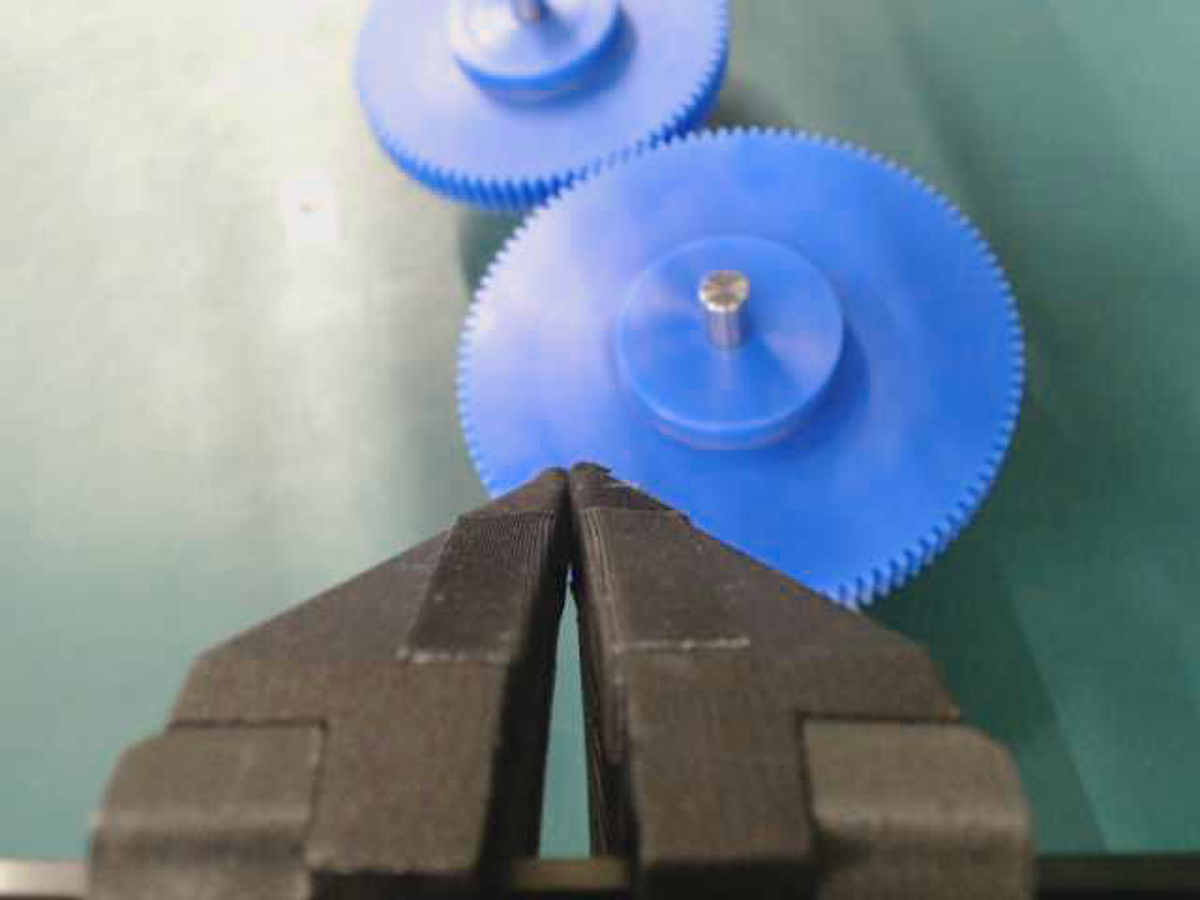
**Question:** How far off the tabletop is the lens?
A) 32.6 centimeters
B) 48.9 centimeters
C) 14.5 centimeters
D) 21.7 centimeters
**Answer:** A

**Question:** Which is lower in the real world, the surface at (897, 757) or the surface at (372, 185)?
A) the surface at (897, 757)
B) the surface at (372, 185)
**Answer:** B

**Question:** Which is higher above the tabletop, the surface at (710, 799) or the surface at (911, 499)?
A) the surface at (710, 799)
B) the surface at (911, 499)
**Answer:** A

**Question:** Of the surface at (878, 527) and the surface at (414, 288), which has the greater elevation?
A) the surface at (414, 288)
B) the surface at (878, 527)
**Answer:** B

